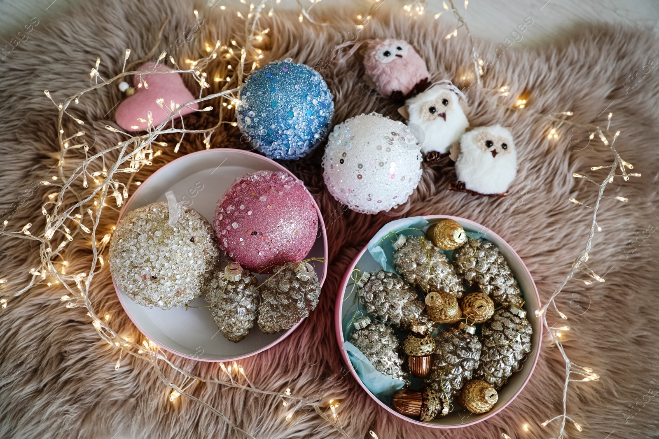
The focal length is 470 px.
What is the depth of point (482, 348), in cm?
39.9
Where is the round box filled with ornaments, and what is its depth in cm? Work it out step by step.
Location: (439, 322)
Endpoints: (393, 221), (484, 419)
Size in pixels = √((484 − 393)² + (419 − 221)²) = 218 px
Actual size ≈ 18.4 cm
Depth = focal length × actual size ÷ size in pixels = 470 × 18.4 ÷ 218 = 39.7 cm
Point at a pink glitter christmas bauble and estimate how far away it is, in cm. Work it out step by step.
Location: (266, 220)
Endpoints: (217, 235), (315, 206)
Size in pixels = √((315 − 217)² + (235 − 206)²) = 102 px
Actual size ≈ 8.0 cm
Depth = focal length × actual size ÷ size in pixels = 470 × 8.0 ÷ 102 = 36.9 cm
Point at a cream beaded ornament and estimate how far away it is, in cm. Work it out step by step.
Location: (162, 254)
Endpoints: (133, 299), (194, 209)
Size in pixels = √((194 − 133)² + (299 − 209)²) = 109 px
Actual size ≈ 8.3 cm
Depth = focal length × actual size ÷ size in pixels = 470 × 8.3 ÷ 109 = 35.8 cm
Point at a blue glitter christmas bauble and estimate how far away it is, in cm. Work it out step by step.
Location: (285, 109)
Endpoints: (282, 62), (287, 159)
Size in pixels = √((287 − 282)² + (159 − 62)²) = 97 px
Actual size ≈ 8.0 cm
Depth = focal length × actual size ÷ size in pixels = 470 × 8.0 ÷ 97 = 38.8 cm
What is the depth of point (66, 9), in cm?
47.2
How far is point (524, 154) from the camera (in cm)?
45.4
